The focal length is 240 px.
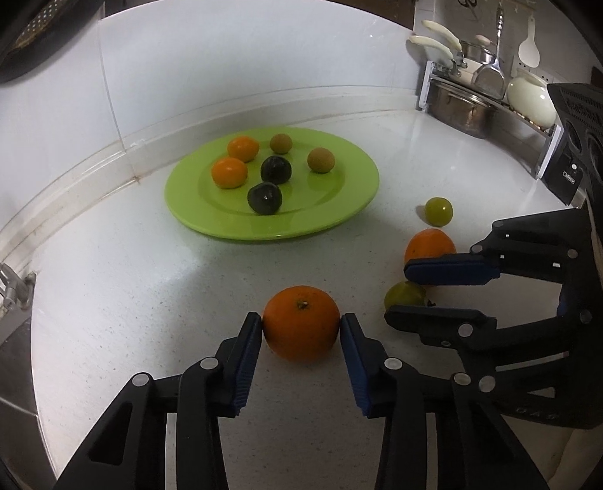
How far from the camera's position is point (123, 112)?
8.17 inches

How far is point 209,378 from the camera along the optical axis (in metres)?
0.067

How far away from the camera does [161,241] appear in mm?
186

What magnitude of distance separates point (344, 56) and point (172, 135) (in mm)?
345

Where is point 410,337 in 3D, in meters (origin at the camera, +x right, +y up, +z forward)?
(0.069, -0.058, 0.132)

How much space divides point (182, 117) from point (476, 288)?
39.4 cm

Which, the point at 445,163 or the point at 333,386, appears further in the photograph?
the point at 445,163

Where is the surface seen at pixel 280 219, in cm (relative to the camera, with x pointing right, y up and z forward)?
(-1.6, 2.0, 18.5)

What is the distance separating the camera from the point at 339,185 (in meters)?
0.226

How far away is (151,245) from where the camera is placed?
0.601ft

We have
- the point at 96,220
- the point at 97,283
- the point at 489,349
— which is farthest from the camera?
the point at 96,220

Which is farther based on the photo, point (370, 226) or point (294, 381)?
point (370, 226)

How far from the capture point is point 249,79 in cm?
29.4

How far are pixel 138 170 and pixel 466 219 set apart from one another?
16.26 inches

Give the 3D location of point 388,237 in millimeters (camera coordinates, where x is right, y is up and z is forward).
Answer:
(74, 7, 193)

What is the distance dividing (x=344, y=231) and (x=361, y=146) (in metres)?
0.189

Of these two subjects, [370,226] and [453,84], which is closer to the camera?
[370,226]

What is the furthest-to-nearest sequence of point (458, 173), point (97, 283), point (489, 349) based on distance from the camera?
point (458, 173) → point (97, 283) → point (489, 349)

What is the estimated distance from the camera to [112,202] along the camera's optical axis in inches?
9.15

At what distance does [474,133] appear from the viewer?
469 mm

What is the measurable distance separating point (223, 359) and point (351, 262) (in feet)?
0.388

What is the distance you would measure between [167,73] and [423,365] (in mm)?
399

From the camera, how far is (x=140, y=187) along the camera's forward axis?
25.1cm
